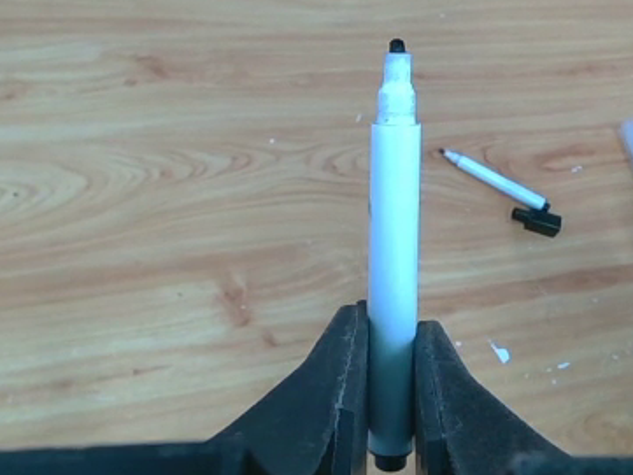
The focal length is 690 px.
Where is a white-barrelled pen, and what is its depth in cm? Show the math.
Location: (395, 132)
Edges: (389, 470), (398, 39)
Apparent span = √((398 - 389)² + (470 - 39)²) = 431 px
Physical span ≈ 8.0 cm
Distance = focal length × physical span / apparent span = 690 × 8.0 / 431 = 12.8 cm
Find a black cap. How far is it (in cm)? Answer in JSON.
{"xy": [544, 223], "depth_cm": 46.9}
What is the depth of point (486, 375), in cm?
42.6
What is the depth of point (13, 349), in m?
0.376
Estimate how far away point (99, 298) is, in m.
0.397
